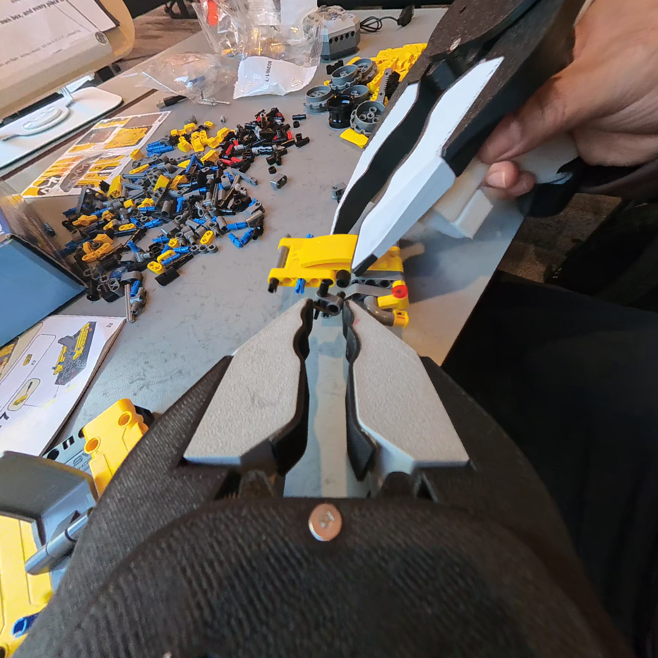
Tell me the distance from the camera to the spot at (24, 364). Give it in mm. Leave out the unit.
199
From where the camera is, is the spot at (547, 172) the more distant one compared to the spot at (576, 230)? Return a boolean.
false
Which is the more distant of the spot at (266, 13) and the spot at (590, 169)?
spot at (266, 13)
